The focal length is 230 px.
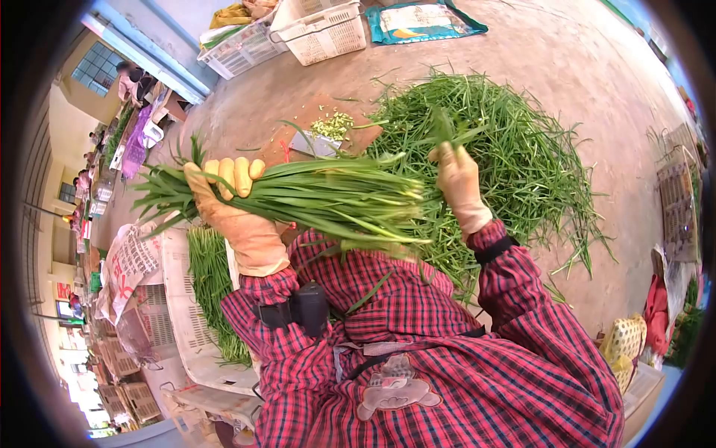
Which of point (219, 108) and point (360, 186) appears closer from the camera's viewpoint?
point (360, 186)

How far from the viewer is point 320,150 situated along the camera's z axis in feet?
2.164

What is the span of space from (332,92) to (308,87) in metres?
0.178

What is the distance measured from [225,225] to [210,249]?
61.0 cm

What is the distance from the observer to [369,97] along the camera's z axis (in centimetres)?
98.5

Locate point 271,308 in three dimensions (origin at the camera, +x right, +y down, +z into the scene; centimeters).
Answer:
(-11.9, 10.9, 25.3)

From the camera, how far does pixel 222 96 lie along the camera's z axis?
4.421 feet

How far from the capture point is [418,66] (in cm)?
94.8

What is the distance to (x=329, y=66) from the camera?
1104 millimetres

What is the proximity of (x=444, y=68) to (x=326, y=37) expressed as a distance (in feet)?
2.176

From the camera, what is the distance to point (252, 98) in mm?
1212

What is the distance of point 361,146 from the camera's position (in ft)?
2.074

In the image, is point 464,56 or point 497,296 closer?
point 497,296

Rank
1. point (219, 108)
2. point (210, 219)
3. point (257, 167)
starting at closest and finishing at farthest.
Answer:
point (210, 219) → point (257, 167) → point (219, 108)

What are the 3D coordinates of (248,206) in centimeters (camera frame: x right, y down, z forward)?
(-13.3, -1.7, 23.4)

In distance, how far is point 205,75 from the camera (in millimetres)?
1211

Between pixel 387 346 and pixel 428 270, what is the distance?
1.300 ft

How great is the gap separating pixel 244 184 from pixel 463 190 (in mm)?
296

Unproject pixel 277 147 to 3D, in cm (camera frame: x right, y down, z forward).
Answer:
(-29.9, -24.8, 70.0)

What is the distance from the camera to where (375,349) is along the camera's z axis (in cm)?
33.8

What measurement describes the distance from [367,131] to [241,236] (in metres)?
0.517

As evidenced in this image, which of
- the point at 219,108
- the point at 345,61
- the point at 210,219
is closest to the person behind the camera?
the point at 210,219

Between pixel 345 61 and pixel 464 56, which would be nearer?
pixel 464 56
